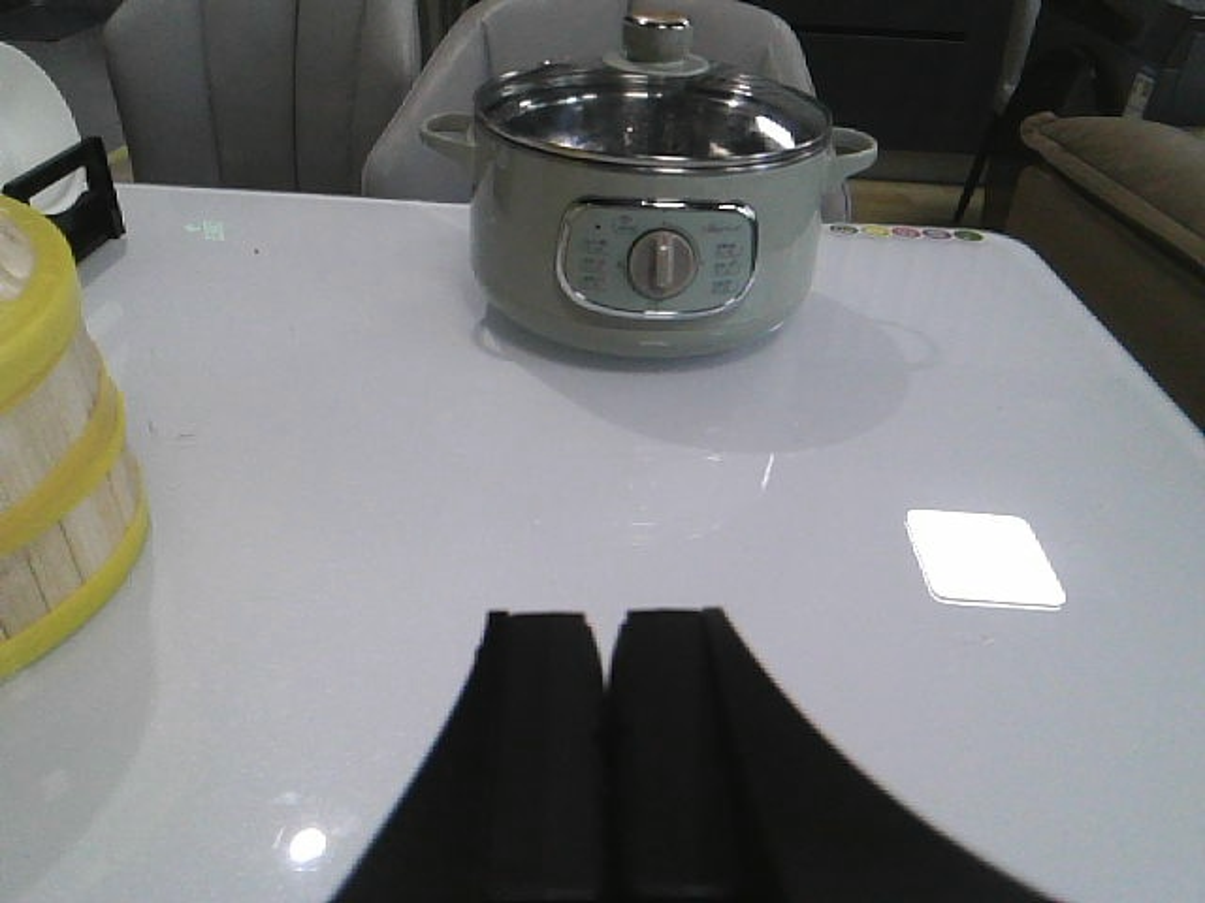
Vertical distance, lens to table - 0.30 metres
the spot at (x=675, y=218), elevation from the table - 0.11 metres
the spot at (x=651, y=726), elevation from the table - 0.22 metres
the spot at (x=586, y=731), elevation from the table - 0.23 metres
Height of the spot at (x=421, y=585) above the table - 0.00 metres
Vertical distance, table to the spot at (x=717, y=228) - 0.11 metres
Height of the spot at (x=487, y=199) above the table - 0.10 metres
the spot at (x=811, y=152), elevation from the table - 0.14 metres
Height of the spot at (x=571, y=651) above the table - 0.22 metres
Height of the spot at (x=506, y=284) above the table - 0.05 metres
